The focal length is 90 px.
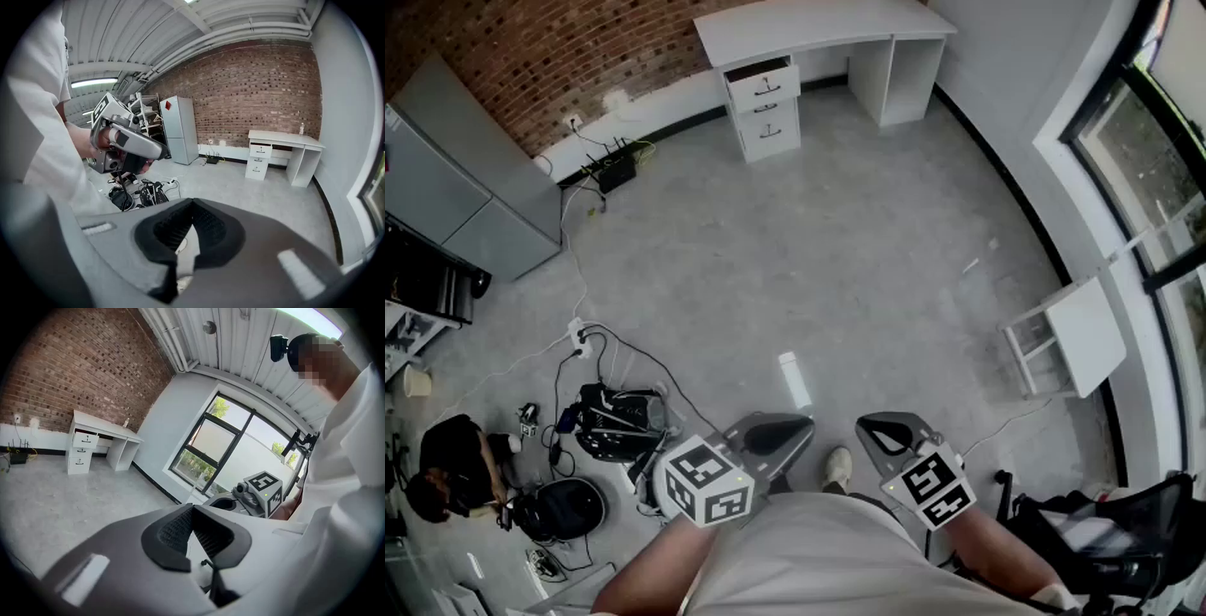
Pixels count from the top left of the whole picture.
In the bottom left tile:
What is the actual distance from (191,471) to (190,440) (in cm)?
74.7

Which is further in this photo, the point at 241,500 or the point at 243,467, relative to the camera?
the point at 243,467

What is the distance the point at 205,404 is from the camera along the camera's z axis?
5.911 ft

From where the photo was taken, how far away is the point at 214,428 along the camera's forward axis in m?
2.072

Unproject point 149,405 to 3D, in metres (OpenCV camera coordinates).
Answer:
(-1.071, -1.385, 1.954)

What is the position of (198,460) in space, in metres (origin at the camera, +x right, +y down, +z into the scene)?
(0.142, -0.021, 2.118)

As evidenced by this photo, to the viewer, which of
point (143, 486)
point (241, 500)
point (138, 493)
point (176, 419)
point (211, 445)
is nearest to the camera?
point (241, 500)

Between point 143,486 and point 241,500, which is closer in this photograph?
point 241,500

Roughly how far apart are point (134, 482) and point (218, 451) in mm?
1942

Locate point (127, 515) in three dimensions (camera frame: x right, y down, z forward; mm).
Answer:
(-867, 724, 941)

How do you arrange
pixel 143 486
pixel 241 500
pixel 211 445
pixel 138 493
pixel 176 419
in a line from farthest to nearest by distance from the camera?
pixel 211 445, pixel 176 419, pixel 143 486, pixel 138 493, pixel 241 500

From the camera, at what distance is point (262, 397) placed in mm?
1422

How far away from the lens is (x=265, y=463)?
5.920 feet

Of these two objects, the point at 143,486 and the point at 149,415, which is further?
the point at 149,415

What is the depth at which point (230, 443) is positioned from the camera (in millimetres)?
1996

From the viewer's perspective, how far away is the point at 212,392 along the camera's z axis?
175.6cm

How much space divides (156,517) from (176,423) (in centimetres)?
202.0

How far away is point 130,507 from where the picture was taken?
1074mm

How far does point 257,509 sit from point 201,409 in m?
2.048

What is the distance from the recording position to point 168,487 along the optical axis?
1.928m

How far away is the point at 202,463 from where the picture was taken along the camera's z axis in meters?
2.099

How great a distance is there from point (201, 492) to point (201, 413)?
1813 mm

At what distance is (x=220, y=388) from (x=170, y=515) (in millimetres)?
2616
